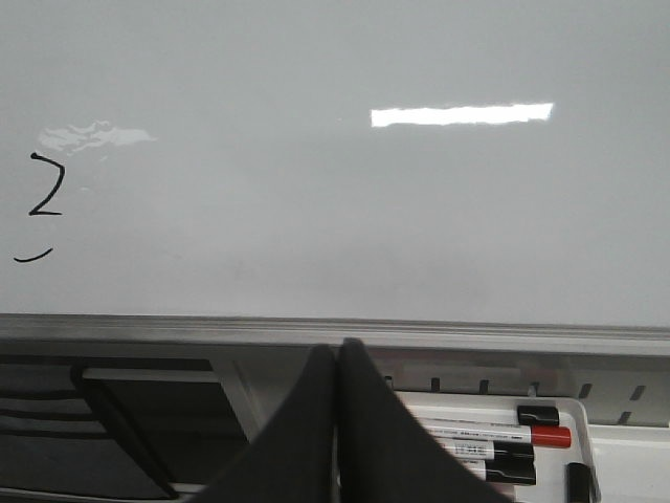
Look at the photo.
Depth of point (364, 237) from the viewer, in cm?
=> around 32.4 centimeters
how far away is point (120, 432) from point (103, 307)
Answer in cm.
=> around 24.5 centimeters
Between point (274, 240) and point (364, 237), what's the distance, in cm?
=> around 5.9 centimeters
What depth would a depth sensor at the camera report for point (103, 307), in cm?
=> around 36.5 centimeters
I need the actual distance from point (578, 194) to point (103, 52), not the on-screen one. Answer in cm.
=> around 30.1 centimeters
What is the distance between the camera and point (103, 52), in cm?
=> around 32.5 centimeters
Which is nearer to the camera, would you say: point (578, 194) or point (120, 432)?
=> point (578, 194)
